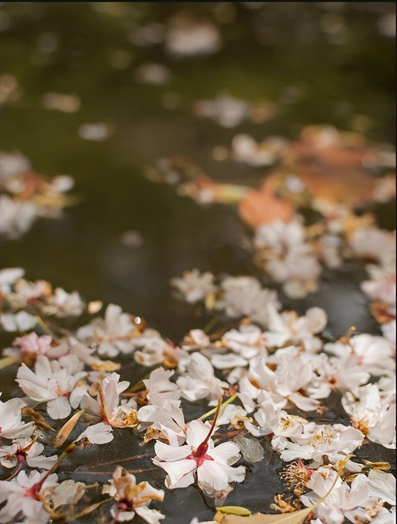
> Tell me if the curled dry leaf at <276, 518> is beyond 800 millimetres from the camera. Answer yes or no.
no
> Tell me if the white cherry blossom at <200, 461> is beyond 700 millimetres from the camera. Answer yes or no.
no
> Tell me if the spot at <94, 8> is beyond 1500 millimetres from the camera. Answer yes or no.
no
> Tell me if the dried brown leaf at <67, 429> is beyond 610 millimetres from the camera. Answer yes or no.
no
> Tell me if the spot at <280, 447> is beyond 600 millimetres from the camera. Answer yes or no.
no
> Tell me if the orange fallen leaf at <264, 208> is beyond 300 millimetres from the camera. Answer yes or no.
yes
